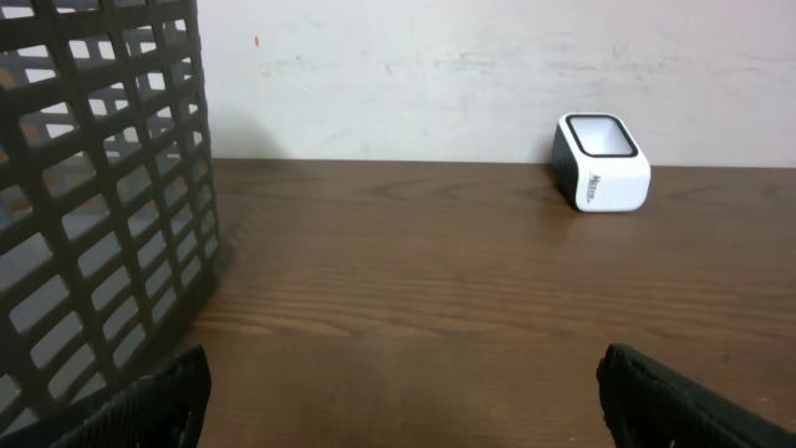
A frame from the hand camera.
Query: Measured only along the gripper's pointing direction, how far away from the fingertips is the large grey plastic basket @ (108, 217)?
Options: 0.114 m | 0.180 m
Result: 0.114 m
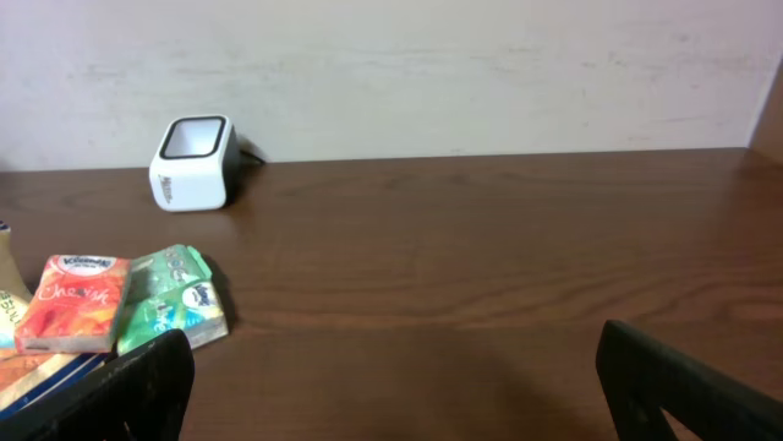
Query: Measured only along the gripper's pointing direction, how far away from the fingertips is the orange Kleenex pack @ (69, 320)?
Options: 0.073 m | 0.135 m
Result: 0.135 m
